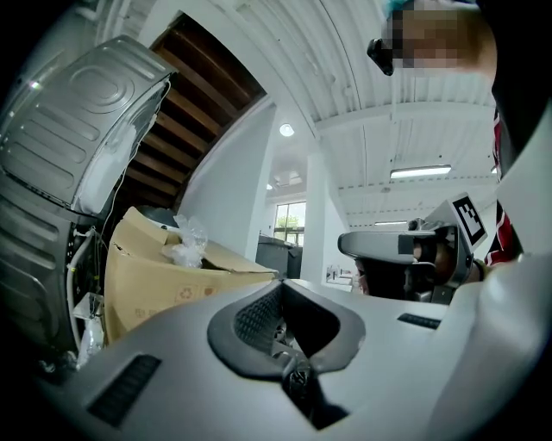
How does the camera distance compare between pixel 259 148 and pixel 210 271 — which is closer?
pixel 210 271

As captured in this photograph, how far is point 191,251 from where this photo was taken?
1.255ft

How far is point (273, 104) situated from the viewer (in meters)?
1.22

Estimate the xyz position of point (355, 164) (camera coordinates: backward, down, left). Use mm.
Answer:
(-2142, -1038, -1486)

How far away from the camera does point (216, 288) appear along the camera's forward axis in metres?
0.32

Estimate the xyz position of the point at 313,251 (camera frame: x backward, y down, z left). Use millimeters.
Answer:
(-1384, 358, -400)

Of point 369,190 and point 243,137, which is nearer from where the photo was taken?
point 243,137

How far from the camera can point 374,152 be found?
176.1 centimetres

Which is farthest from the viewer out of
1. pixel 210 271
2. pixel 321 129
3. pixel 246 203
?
pixel 321 129

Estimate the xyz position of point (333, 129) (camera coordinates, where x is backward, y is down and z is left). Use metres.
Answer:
(-1.408, -1.150, -0.722)

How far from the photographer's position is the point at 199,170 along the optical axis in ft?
5.97

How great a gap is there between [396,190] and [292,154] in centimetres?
248.8

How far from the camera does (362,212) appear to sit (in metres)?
4.11

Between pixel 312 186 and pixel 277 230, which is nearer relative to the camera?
pixel 312 186

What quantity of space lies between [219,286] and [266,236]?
74.5cm

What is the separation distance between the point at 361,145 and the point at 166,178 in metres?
2.98

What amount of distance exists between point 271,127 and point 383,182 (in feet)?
9.17

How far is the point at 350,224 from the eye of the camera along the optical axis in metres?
4.47

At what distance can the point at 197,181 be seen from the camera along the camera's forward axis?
1.71m

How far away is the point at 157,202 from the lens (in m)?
1.55

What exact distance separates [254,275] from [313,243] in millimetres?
1088

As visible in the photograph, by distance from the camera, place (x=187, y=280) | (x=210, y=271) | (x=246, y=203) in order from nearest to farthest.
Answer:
1. (x=187, y=280)
2. (x=210, y=271)
3. (x=246, y=203)

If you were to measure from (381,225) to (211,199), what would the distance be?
534.2 centimetres
